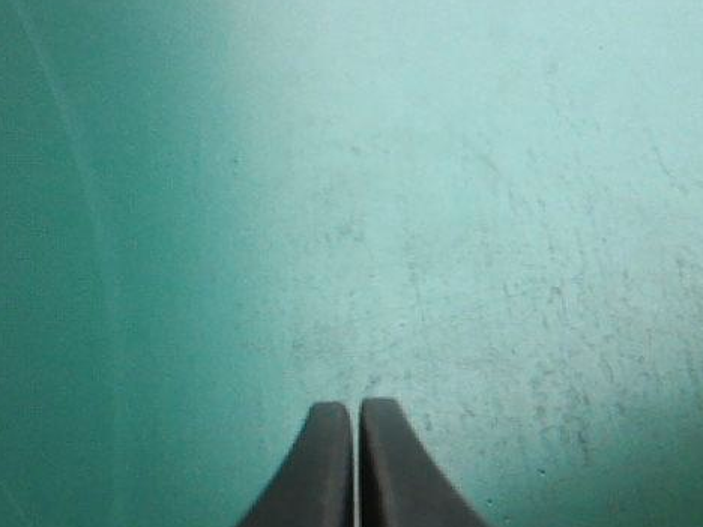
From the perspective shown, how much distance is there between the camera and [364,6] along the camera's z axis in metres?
0.433

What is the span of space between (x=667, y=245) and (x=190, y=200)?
0.843 feet

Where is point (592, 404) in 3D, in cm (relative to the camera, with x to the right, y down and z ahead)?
(12.0, 7.1, 37.4)

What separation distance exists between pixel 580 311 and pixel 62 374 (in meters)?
0.259

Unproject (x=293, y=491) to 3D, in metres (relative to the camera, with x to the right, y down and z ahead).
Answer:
(-0.007, 0.027, 0.088)

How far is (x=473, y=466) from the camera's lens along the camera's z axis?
358 mm

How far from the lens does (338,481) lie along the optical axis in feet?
0.300

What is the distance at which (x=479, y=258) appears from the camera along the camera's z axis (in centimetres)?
39.1

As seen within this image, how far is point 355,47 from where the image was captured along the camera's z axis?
1.391 ft

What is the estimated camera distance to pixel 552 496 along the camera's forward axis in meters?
0.357

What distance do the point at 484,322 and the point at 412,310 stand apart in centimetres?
3.8

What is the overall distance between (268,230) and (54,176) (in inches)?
4.41

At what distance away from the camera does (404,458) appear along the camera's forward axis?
0.096 metres

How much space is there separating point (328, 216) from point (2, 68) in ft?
0.628

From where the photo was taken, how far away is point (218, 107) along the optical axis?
403 mm

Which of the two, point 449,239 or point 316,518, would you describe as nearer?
point 316,518

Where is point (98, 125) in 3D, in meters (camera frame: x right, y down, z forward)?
(-0.133, -0.073, 0.393)

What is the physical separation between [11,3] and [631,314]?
1.230 feet

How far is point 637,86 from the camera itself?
17.15 inches

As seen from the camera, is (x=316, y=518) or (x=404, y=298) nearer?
(x=316, y=518)
